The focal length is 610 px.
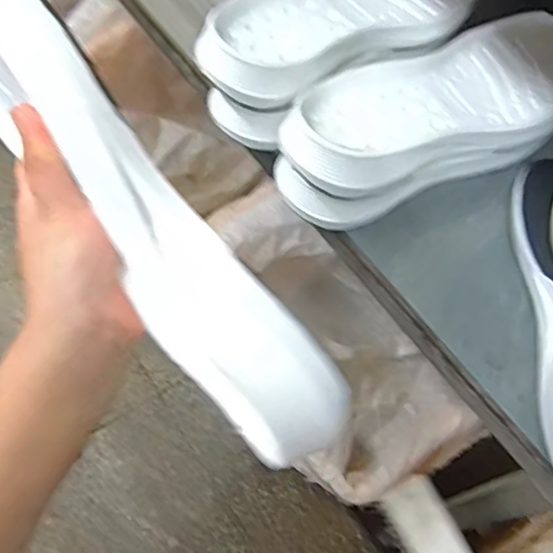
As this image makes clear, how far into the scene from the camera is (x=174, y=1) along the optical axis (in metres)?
0.648

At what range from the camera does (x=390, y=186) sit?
47.3cm

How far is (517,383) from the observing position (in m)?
0.446

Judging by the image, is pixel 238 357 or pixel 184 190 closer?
pixel 238 357

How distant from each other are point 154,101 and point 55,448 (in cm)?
112.8

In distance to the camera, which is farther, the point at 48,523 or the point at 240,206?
the point at 48,523

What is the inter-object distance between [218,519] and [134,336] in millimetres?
1084

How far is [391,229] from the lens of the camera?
19.90 inches

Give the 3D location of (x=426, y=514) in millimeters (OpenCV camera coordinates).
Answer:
(84, 134, 334)

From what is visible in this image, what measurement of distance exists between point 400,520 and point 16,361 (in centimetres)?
22.1

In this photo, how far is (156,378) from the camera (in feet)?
4.799

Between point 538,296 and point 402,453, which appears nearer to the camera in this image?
point 538,296

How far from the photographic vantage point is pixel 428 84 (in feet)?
1.684

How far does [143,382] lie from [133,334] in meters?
1.146

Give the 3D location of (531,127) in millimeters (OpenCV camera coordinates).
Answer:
(201, -117, 494)

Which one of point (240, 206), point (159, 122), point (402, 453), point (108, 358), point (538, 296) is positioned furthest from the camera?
point (159, 122)

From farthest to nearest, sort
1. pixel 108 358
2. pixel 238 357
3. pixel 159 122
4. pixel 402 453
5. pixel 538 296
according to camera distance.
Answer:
pixel 159 122 → pixel 402 453 → pixel 538 296 → pixel 108 358 → pixel 238 357

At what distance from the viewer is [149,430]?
4.512 feet

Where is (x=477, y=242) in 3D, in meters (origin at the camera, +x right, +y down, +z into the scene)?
(0.162, -0.027, 0.499)

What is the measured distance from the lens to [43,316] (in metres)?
0.304

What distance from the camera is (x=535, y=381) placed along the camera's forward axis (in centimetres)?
44.1

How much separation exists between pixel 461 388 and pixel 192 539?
3.237 ft

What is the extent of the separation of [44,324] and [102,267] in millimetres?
42
